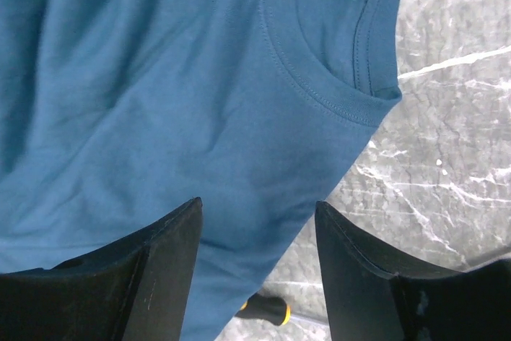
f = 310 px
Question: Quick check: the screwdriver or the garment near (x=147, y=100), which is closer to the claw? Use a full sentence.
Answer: Looking at the screwdriver and the garment, the one closer to the robot's fingers is the garment.

